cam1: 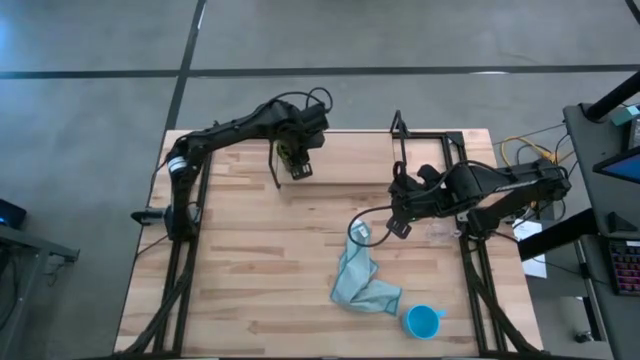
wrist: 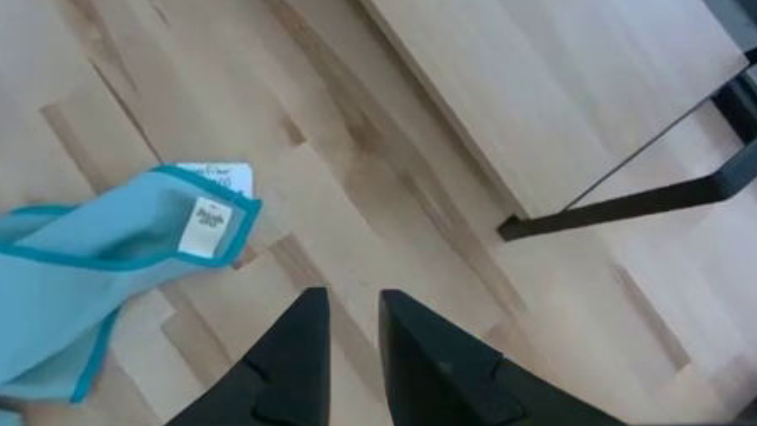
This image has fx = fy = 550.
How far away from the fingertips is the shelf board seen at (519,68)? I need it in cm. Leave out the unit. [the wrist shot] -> 30.1
